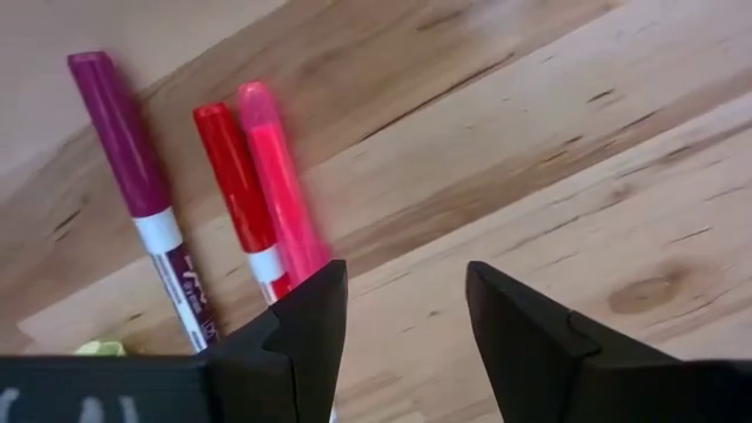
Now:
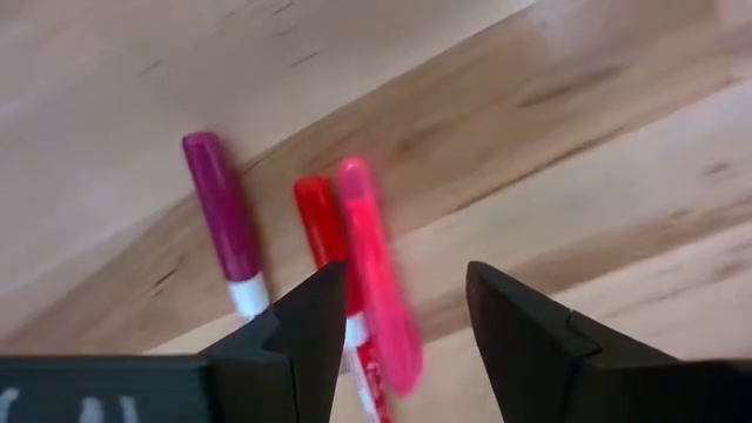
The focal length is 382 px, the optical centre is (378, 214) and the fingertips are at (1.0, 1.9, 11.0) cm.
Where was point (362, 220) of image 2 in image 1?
[269, 151]
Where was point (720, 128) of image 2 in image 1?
[603, 54]
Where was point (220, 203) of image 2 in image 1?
[118, 131]
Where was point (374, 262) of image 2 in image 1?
[285, 197]
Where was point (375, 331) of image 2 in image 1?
[290, 268]
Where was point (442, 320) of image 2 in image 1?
[361, 255]
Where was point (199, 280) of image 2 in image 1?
[105, 220]
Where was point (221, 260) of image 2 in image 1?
[125, 196]
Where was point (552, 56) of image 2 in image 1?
out of view
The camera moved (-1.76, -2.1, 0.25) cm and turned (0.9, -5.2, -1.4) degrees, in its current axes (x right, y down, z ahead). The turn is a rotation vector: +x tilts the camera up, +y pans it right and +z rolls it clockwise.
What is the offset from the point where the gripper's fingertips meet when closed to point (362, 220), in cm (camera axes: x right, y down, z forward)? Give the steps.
Same point in image 1: (269, 151)
Lens distortion: small
Without the rotation = (269, 151) rotated by (-0.9, 5.2, 1.4) degrees = (307, 156)
Disparity in y = 156 − 220 = -64 px
Pixels from centre = 156 − 214 = -58 px
Depth = (focal length × move down − pixels from centre × move ahead) ÷ disparity = (382 × (-2.1) − (-58) × 0.25) ÷ (-64) = (-802.2 − (-14.5)) ÷ (-64) = -787.7 ÷ (-64) = 12.3 cm
Right of the camera = (x − centre x) × depth ÷ focal length = (362 − 378) × 12.3 ÷ 382 = -0.5 cm
Down from the camera = (y − centre y) × depth ÷ focal length = (220 − 214) × 12.3 ÷ 382 = 0.2 cm
Offset = (right, down, depth) − fingertips = (-0.5, 0.2, 12.3) − (1.0, 1.9, 11.0) = (-1.5, -1.7, 1.3) cm
Between the fingers? no
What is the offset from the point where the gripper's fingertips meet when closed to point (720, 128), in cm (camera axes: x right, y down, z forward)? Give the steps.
Same point in image 1: (603, 54)
Lens distortion: small
Without the rotation = (603, 54) rotated by (-0.9, 5.2, 1.4) degrees = (655, 58)
Disparity in y = 58 − 128 = -70 px
Pixels from centre = 58 − 214 = -156 px
Depth = (focal length × move down − pixels from centre × move ahead) ÷ disparity = (382 × (-2.1) − (-156) × 0.25) ÷ (-70) = (-802.2 − (-39)) ÷ (-70) = -763.2 ÷ (-70) = 10.9 cm
Right of the camera = (x − centre x) × depth ÷ focal length = (720 − 378) × 10.9 ÷ 382 = 9.8 cm
Down from the camera = (y − centre y) × depth ÷ focal length = (128 − 214) × 10.9 ÷ 382 = -2.5 cm
Offset = (right, down, depth) − fingertips = (9.8, -2.5, 10.9) − (1.0, 1.9, 11.0) = (8.8, -4.4, -0.1) cm
Between the fingers? no
